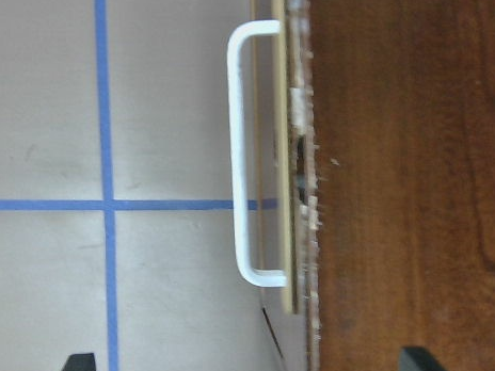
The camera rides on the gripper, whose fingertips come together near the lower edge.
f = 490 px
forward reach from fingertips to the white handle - 0.151 m
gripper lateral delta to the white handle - 0.018 m to the right
